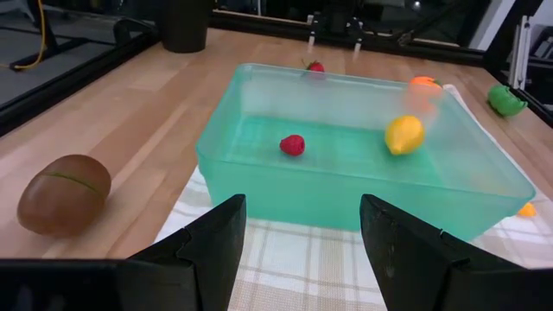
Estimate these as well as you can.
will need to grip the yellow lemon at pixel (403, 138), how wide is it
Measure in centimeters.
Around 4.4 centimeters
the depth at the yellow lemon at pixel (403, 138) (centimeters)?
Around 31.3 centimeters
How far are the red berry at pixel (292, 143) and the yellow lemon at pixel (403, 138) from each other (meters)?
Around 0.126 meters
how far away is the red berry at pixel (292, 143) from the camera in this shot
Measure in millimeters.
Around 304 millimeters
